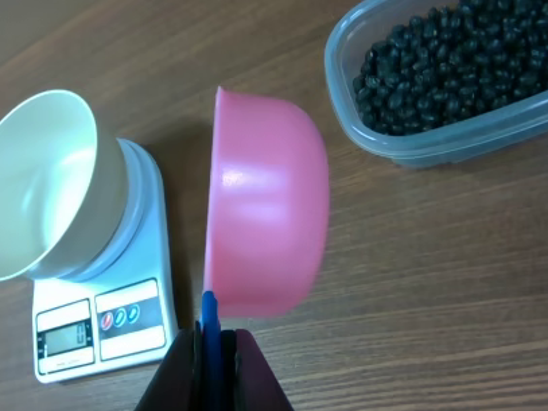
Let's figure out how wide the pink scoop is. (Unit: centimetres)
Edge to edge, the pink scoop spans 2.8 centimetres.
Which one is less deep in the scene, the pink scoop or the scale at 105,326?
Measured from the camera, the closer of the pink scoop and the scale at 105,326 is the pink scoop.
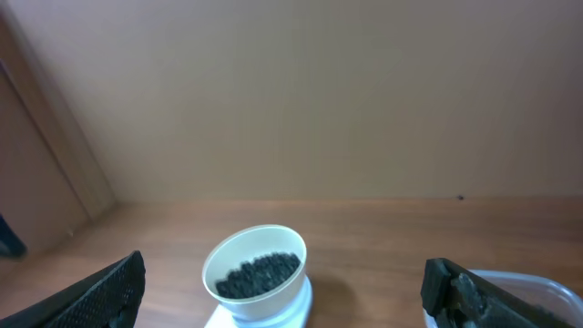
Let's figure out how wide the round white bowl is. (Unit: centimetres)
Edge to edge, the round white bowl spans 16.5 centimetres.
